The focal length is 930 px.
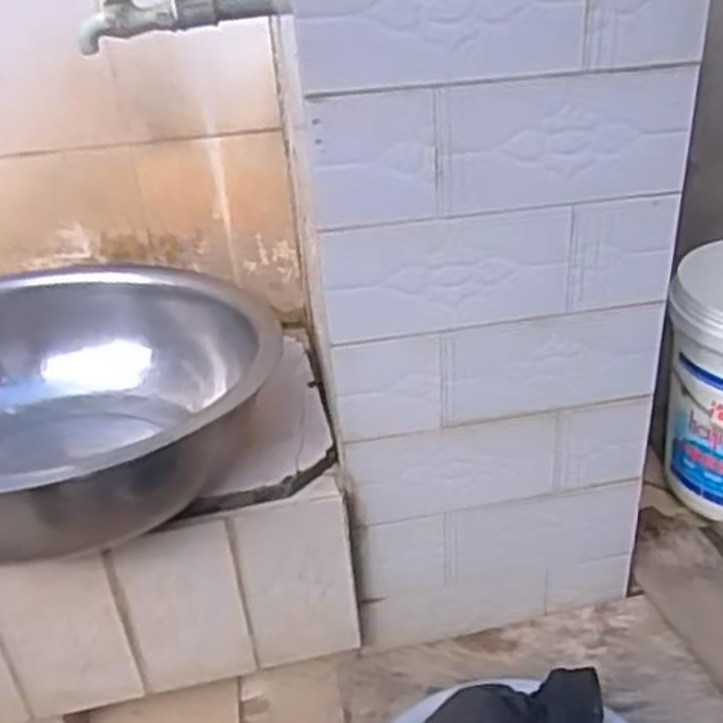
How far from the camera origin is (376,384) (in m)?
1.075

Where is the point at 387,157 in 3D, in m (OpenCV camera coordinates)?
(0.028, -0.200, 0.928)

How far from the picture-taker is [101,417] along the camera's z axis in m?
1.314

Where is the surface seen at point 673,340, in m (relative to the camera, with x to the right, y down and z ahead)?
(0.467, -0.031, 1.356)

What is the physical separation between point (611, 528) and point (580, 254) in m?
0.443

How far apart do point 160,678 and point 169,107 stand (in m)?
0.747

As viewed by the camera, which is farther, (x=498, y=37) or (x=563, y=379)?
(x=563, y=379)

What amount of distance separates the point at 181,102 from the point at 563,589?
0.858 metres

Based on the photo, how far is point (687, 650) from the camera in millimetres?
1264

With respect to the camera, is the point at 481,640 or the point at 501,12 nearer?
the point at 501,12

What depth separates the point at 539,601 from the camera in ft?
4.402

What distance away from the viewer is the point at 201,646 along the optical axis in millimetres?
1225

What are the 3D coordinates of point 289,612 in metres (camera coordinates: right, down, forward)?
(-0.091, 0.330, 1.223)

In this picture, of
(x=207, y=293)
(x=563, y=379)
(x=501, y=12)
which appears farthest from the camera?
(x=207, y=293)

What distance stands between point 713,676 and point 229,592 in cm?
66.3

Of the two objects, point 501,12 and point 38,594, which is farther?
point 38,594

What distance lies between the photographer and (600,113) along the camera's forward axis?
934mm

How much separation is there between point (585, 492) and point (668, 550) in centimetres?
26.6

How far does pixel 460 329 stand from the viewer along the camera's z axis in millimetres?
1054

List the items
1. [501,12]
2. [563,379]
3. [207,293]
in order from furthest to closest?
[207,293]
[563,379]
[501,12]

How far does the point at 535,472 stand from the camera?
119.5cm

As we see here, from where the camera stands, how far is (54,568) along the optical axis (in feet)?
3.737

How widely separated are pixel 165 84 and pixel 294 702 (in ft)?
2.940
